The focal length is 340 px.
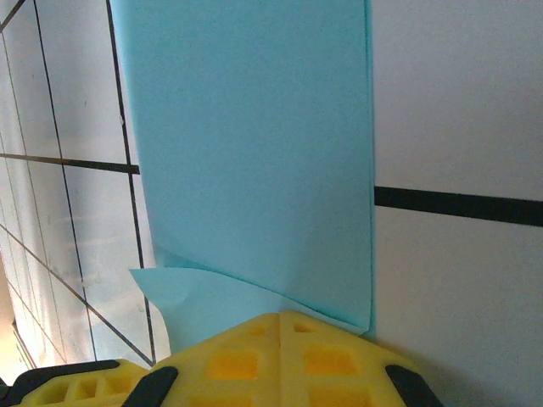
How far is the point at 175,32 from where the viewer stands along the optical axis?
0.344 ft

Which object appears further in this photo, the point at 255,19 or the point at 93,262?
the point at 93,262

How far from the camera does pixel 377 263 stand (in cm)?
7.1

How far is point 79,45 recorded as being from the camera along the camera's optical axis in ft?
0.525

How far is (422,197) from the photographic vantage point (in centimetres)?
6.2

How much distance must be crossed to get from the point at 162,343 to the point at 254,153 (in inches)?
4.42

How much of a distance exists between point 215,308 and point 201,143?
0.056m

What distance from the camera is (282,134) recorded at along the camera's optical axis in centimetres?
8.2

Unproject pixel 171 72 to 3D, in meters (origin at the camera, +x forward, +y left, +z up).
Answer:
(0.110, 0.033, 0.045)

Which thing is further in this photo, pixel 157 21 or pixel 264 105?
pixel 157 21

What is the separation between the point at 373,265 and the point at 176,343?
105mm

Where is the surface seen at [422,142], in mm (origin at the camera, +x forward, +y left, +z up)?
(60, -27, 12)

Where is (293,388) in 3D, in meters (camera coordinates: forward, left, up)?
(0.057, -0.004, -0.031)

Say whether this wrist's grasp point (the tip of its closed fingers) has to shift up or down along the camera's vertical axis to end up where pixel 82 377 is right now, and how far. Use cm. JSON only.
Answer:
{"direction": "down", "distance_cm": 3.8}

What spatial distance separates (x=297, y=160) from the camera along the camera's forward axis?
0.265 ft

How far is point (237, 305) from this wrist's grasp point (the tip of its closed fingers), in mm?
20

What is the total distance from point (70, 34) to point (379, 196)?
6.91 inches

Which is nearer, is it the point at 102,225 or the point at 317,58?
the point at 317,58

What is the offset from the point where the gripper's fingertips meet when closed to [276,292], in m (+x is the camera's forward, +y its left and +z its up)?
(0.001, 0.001, 0.010)

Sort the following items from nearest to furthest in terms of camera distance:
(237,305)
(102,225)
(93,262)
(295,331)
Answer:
(295,331) < (237,305) < (102,225) < (93,262)

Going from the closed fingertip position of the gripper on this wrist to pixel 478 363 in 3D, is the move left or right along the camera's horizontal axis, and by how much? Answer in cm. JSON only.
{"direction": "right", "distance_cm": 3.6}

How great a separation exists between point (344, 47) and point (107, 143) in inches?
5.09

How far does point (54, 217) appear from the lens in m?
0.253

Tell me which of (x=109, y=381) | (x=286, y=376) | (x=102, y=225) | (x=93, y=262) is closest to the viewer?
(x=286, y=376)

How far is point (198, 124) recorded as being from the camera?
105mm

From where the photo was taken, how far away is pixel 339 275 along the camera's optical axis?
0.078m

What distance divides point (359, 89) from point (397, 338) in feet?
0.172
